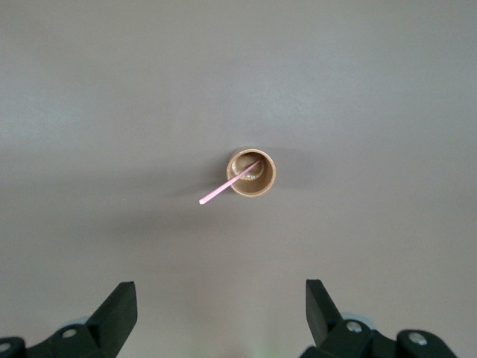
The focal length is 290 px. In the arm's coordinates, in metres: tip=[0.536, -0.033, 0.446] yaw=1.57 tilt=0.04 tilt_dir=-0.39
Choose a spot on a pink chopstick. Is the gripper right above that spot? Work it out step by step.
Pink chopstick: at (234, 179)
Going straight down, the gripper lands at: (234, 187)
Error right in the image ~ -0.001 m
Error up in the image ~ 0.013 m
Image right, in the arm's axes = (cos(yaw), sin(yaw)) = (cos(1.57), sin(1.57)) = (0.001, 1.000)
Image up, in the arm's axes = (-sin(yaw), cos(yaw)) = (-1.000, 0.001)
Move = error right * image right + error up * image up = -0.001 * (0.001, 1.000) + 0.013 * (-1.000, 0.001) = (-0.013, -0.001) m
Goal = tip + move = (0.536, -0.033) + (-0.013, -0.001) = (0.523, -0.034) m
Distance to move = sqrt((-0.013)**2 + (-0.001)**2) = 0.013 m
Lined up (within 0.02 m)? 0.013 < 0.02, so yes
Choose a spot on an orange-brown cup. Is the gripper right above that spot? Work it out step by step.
Orange-brown cup: at (257, 182)
Going straight down, the gripper lands at: (234, 187)
Error right in the image ~ 0.041 m
Error up in the image ~ -0.004 m
Image right, in the arm's axes = (cos(yaw), sin(yaw)) = (cos(1.57), sin(1.57)) = (0.001, 1.000)
Image up, in the arm's axes = (-sin(yaw), cos(yaw)) = (-1.000, 0.001)
Move = error right * image right + error up * image up = 0.041 * (0.001, 1.000) + (-0.004) * (-1.000, 0.001) = (0.004, 0.041) m
Goal = tip + move = (0.536, -0.033) + (0.004, 0.041) = (0.540, 0.008) m
Distance to move = sqrt(0.004**2 + 0.041**2) = 0.041 m
Lined up (within 0.02 m)? 0.041 >= 0.02, so no
